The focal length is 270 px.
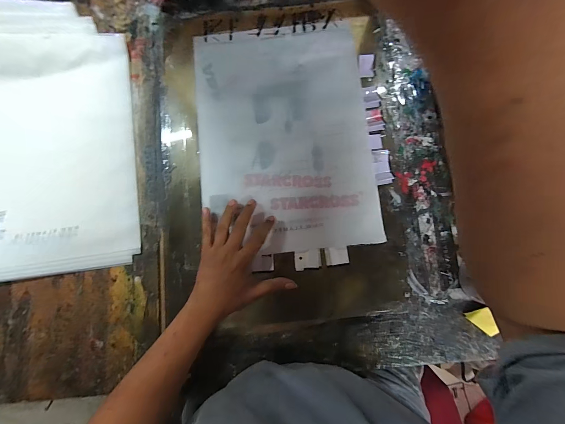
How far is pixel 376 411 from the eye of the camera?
274mm

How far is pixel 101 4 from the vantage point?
543 mm

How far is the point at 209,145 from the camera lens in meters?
0.48

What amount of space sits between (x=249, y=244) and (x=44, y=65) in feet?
1.64

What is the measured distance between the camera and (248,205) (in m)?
0.45

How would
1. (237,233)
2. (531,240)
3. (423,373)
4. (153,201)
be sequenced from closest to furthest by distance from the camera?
(531,240) < (237,233) < (153,201) < (423,373)

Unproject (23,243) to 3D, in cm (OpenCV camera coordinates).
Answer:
(-42.6, 5.1, 44.7)

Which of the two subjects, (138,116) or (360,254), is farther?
(360,254)

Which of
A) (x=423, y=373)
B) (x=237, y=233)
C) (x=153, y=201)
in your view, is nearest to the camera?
(x=237, y=233)

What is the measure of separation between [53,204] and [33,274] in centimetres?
11.9

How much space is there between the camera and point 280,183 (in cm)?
47.2

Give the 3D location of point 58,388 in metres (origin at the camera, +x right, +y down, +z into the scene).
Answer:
(-0.352, 0.278, 0.428)

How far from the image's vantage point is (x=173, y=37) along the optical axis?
52.8cm

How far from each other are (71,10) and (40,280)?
1.595 feet

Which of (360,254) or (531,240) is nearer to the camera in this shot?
(531,240)

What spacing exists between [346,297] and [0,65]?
0.80 m

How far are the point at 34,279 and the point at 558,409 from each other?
63.7cm

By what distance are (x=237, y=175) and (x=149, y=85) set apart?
0.25 meters

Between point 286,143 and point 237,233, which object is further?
point 286,143

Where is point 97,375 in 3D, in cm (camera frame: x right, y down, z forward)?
(-29.5, 26.1, 43.4)

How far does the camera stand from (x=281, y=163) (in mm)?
479

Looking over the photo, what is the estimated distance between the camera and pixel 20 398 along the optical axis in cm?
41.6

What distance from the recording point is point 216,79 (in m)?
0.51
